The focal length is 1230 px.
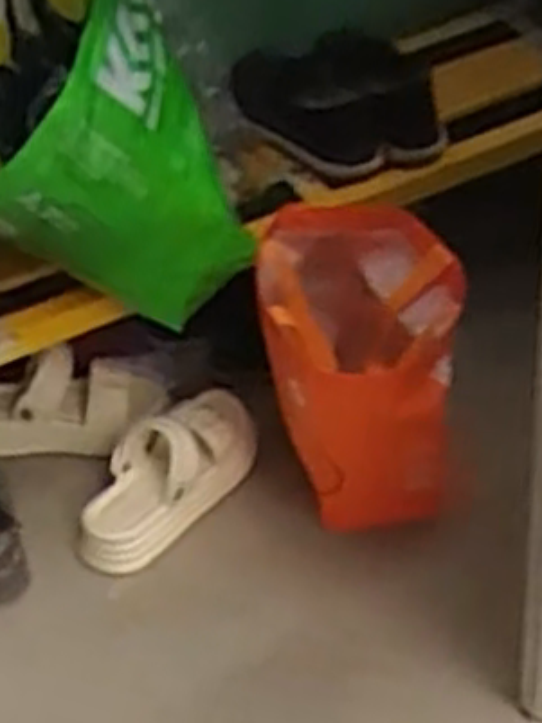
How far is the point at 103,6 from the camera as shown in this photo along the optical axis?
1058 millimetres

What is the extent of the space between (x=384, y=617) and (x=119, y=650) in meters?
0.282

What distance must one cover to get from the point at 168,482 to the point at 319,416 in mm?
249

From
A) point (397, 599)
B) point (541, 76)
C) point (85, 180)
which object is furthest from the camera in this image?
point (541, 76)

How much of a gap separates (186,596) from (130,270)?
35.9 cm

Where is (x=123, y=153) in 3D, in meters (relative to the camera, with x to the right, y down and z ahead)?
(-0.123, -0.173, 1.080)

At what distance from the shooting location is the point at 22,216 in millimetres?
1074

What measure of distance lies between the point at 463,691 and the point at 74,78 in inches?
25.21

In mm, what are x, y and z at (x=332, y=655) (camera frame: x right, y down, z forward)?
(61, 293, 1200)

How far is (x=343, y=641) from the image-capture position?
1201 mm

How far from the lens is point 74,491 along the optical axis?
1.358m

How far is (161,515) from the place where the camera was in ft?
4.220

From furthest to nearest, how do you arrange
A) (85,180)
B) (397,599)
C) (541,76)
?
1. (541,76)
2. (397,599)
3. (85,180)

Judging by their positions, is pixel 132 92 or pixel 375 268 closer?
pixel 132 92

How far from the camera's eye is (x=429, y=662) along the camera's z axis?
1156 mm

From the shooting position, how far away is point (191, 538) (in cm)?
130.1

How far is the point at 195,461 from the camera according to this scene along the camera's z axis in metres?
1.323

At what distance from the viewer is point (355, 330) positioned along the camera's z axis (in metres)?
1.283

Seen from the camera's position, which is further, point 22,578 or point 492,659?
point 22,578

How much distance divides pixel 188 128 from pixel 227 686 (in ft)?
1.761

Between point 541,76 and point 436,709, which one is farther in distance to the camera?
point 541,76

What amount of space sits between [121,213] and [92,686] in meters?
0.499

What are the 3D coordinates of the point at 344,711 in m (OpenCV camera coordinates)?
(0.071, 0.341, 1.168)
